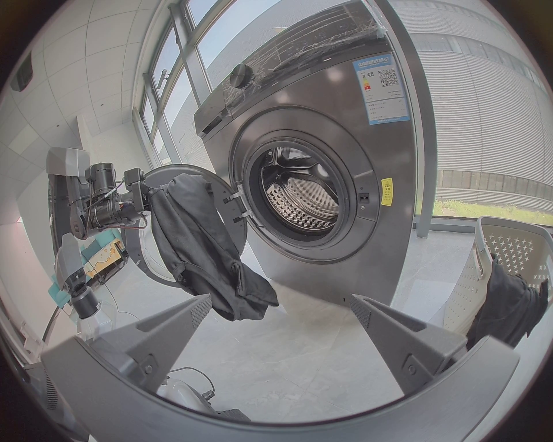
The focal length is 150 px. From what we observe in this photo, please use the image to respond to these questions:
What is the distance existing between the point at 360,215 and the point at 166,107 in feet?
9.823

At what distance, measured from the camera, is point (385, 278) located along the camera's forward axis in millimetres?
327

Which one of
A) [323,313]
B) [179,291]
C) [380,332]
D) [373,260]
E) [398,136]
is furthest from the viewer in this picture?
[179,291]

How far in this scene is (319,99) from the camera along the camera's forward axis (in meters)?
0.213

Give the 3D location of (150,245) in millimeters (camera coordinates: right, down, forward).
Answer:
(-413, 80, 393)

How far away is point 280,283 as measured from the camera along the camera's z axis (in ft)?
2.364

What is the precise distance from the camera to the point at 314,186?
60.8 cm

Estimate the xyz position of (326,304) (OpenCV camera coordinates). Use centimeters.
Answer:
(20.3, 34.6, 55.4)

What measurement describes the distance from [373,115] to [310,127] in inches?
4.68

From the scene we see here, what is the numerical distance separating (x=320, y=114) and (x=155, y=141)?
3.874 m

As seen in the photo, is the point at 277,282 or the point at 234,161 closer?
the point at 234,161

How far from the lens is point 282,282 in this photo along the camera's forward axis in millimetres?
699

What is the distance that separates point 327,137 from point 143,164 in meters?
4.146

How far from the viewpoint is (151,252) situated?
1.285 feet

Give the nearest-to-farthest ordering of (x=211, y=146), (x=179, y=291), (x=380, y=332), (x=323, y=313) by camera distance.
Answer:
(x=380, y=332) → (x=211, y=146) → (x=323, y=313) → (x=179, y=291)

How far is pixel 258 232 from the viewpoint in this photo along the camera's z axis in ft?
1.866

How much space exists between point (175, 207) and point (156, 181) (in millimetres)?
251

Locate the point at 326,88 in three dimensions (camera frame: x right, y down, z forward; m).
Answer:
(0.083, -0.223, 0.193)

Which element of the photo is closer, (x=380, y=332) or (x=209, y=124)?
(x=380, y=332)

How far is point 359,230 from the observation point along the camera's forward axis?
317 mm

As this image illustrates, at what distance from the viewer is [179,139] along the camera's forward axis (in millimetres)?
1889

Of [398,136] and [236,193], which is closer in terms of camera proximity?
[398,136]

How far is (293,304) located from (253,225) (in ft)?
1.277
